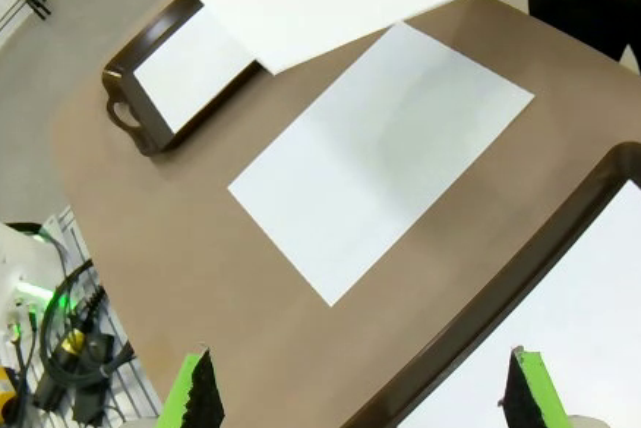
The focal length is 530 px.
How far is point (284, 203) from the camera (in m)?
0.57
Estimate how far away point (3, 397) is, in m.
0.73
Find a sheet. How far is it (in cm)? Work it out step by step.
Location: (401, 125)
Edges: (278, 247), (466, 58)
Size in pixels = sqrt((466 - 278)**2 + (247 - 58)**2) = 267 px
True size ~ 29.3 cm
Depth = focal length * true size / size in pixels = 530 * 29.3 / 267 = 58.2 cm
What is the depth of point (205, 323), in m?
0.54
